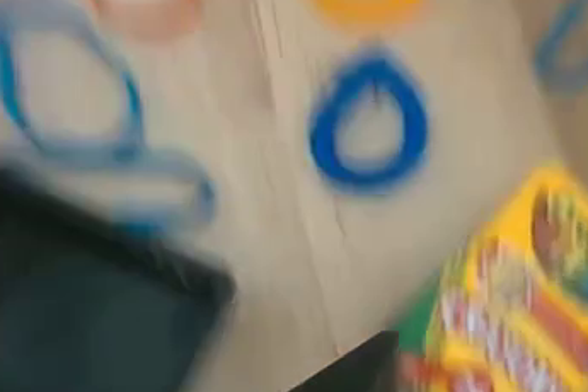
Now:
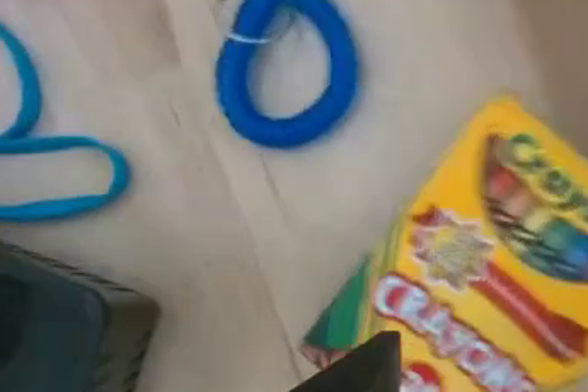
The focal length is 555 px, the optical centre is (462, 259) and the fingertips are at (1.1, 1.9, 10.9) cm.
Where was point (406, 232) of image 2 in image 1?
[471, 260]
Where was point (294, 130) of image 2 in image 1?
[367, 180]
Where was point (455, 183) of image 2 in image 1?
[514, 222]
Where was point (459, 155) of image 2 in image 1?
[517, 204]
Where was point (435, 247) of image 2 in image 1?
[494, 274]
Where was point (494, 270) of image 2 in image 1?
[538, 295]
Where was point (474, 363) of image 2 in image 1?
[519, 374]
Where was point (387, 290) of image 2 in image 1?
[453, 306]
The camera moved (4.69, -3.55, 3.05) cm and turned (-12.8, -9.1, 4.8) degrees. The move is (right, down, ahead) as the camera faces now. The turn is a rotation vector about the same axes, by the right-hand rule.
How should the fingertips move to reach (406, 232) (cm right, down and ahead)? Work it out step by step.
Match in image 1: (471, 260)
Lens distortion: small
Without the rotation = (471, 260) rotated by (12.8, 9.1, -4.8) degrees = (556, 128)
Parallax in x = 556 − 406 = 150 px
Pixels from centre = 556 − 462 = 94 px
Depth = (focal length × move right − pixels from centre × move ahead) / parallax = (555 × 4.69 − 94 × 3.05) / 150 = (2602.95 − 286.7) / 150 = 2316.25 / 150 = 15.4 cm
Right of the camera = (x − centre x) × depth / focal length = (406 − 462) × 15.4 / 555 = -1.6 cm
Down from the camera = (y − centre y) × depth / focal length = (232 − 259) × 15.4 / 555 = -0.7 cm
From the fingertips = (right, down, depth) − fingertips = (-1.6, -0.7, 15.4) − (1.1, 1.9, 10.9) = (-2.7, -2.6, 4.5) cm
Would the fingertips close on that exact spot? no
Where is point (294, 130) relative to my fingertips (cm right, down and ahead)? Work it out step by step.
Match in image 1: (367, 180)
Lens distortion: small
Without the rotation = (367, 180) rotated by (12.8, 9.1, -4.8) degrees = (442, 54)
Parallax in x = 442 − 294 = 148 px
Pixels from centre = 442 − 462 = -20 px
Depth = (focal length × move right − pixels from centre × move ahead) / parallax = (555 × 4.69 − (-20) × 3.05) / 148 = (2602.95 − (-61)) / 148 = 2663.95 / 148 = 18.0 cm
Right of the camera = (x − centre x) × depth / focal length = (294 − 462) × 18.0 / 555 = -5.4 cm
Down from the camera = (y − centre y) × depth / focal length = (130 − 259) × 18.0 / 555 = -4.2 cm
From the fingertips = (right, down, depth) − fingertips = (-5.4, -4.2, 18.0) − (1.1, 1.9, 10.9) = (-6.5, -6.1, 7.1) cm
Would the fingertips close on that exact spot? no
